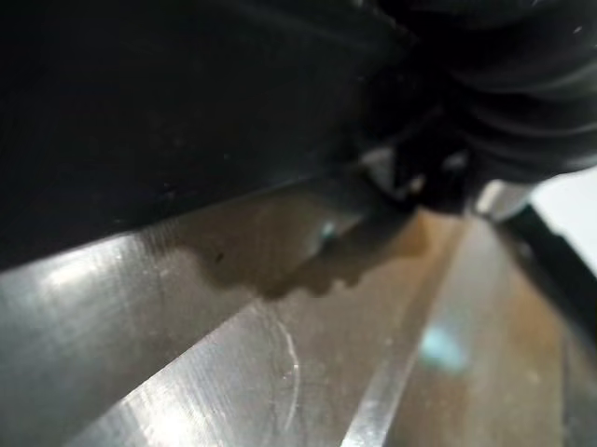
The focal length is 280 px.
**Find the distance between the housing near <141, 103> and the camera. No need to be exact.**
41 mm

**Between point <359, 300> and the housing near <141, 103>, how far is it? No need to be exact.**
78 mm

**Is point <293, 144> farther from the camera than point <359, 300>?**
no

**For this image, determine the depth of point <256, 394>. No need to be exact.**
64 mm

**At what distance from the camera does point <443, 371> appear? No need to be exact.**
102 mm

